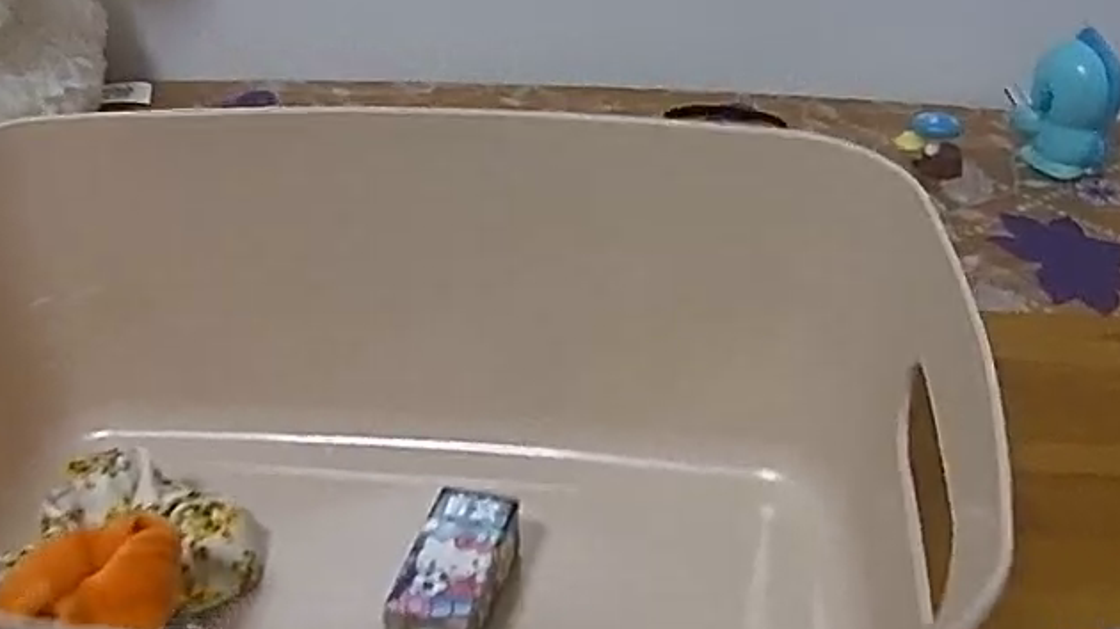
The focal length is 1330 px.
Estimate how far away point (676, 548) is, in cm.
39.4
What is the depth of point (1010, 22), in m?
0.657
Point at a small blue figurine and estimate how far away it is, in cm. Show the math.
Position in the image: (1067, 119)
Edges: (1049, 176), (1087, 28)
Size in the image = sqrt((1087 - 1049)**2 + (176 - 28)**2) = 153 px
Actual size ~ 7.3 cm
Distance = focal length * actual size / size in the image = 1330 * 7.3 / 153 = 63.5 cm
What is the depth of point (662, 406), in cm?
41.3
